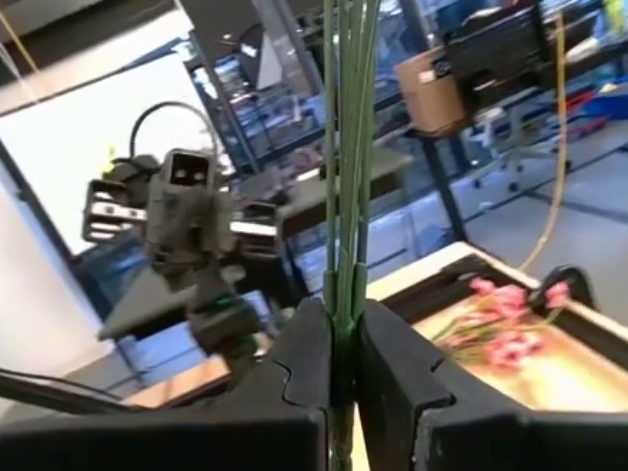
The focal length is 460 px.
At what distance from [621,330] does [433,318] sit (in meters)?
0.232

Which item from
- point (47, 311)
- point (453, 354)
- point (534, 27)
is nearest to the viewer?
point (453, 354)

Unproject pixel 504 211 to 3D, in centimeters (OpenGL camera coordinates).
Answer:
(122.0, 15.0, -300.1)

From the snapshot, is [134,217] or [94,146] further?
[94,146]

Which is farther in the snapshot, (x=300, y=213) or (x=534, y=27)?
(x=534, y=27)

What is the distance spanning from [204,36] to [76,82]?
93.6cm

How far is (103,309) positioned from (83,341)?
36.7cm

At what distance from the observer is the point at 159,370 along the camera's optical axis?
284.7 cm

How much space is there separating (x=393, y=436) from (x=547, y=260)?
2.485 m

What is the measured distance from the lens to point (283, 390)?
0.209 ft

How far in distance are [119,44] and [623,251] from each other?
322.1cm

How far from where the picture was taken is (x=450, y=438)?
0.050 m

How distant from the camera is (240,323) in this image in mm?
609

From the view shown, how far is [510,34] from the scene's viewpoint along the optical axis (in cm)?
205.5

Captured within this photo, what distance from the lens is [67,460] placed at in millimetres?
35

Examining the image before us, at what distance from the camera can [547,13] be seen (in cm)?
207.8

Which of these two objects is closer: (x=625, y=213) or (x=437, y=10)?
(x=625, y=213)

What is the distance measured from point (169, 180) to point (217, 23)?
315.0 cm

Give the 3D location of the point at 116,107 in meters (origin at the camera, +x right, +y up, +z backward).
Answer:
(-1.207, 0.778, -2.802)

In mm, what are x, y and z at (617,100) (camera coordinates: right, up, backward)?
(2304, 1025, -3559)

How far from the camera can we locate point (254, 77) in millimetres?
3028

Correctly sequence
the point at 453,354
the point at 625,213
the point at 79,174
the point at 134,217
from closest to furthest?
1. the point at 134,217
2. the point at 453,354
3. the point at 625,213
4. the point at 79,174

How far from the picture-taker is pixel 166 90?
9.621ft
